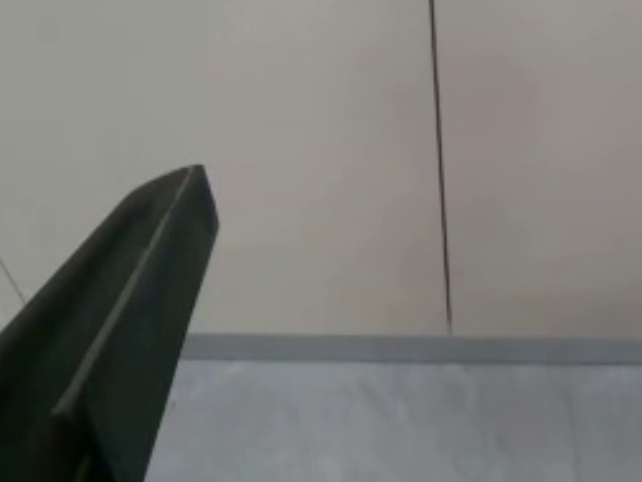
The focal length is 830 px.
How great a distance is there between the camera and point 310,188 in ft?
2.138

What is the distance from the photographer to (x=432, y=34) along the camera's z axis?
54.1 centimetres

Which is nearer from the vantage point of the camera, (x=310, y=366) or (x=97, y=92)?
(x=97, y=92)

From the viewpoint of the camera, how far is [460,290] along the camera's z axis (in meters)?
0.711

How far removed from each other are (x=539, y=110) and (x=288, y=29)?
18.3 cm

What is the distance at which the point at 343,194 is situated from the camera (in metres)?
0.651

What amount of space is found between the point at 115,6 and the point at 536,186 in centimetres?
32.4

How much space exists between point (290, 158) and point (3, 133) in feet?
0.704

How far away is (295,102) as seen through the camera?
0.596 meters

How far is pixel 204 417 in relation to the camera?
855 millimetres

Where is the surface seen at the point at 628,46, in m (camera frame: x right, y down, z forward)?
(0.206, -0.131, 0.519)

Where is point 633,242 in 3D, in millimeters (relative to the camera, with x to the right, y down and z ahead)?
(258, 1, 643)

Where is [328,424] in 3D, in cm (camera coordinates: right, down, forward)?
(1.2, 18.2, 82.4)

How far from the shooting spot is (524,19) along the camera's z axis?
518 millimetres

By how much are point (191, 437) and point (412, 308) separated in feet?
0.880

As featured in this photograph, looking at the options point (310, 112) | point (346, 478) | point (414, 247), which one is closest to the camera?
point (310, 112)

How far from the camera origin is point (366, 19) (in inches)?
21.21

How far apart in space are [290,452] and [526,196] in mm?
357

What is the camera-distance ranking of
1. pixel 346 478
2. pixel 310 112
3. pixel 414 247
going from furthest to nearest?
pixel 346 478
pixel 414 247
pixel 310 112

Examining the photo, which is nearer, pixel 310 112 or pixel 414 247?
pixel 310 112

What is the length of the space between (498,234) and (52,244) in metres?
0.377

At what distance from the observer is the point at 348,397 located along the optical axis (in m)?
0.840

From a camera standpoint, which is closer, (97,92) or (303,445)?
(97,92)
